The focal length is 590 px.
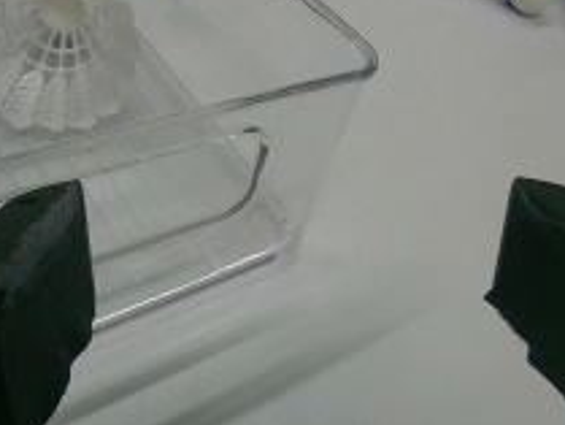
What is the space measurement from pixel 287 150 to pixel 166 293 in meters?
0.06

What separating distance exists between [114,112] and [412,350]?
0.470ft

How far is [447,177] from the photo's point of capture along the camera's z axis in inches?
10.08

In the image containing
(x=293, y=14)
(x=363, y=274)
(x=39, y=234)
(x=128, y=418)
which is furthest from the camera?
(x=363, y=274)

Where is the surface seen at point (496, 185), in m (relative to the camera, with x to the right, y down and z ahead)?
(0.092, -0.011, 0.260)

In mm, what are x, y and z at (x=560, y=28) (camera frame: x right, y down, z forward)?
(174, -115, 383)

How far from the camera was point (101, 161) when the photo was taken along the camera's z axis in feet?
0.40

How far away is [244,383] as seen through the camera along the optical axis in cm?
17.0

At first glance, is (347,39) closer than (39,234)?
No

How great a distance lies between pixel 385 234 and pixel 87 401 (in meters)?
0.12

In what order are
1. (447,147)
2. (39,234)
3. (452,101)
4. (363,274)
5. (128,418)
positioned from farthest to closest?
(452,101) > (447,147) > (363,274) > (128,418) > (39,234)

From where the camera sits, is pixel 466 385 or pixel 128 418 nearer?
pixel 128 418

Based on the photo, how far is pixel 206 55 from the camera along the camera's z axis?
27.6cm

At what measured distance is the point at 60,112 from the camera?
22.1cm

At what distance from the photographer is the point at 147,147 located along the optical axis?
0.13 meters

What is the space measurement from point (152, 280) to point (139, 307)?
0.01 m

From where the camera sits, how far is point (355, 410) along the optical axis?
0.567 ft

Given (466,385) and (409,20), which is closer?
(466,385)

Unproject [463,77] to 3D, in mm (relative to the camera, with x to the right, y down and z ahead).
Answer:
(94, -70, 316)

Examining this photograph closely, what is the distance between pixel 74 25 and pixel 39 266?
189mm

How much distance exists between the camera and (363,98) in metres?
0.28

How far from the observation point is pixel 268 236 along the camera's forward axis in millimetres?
210
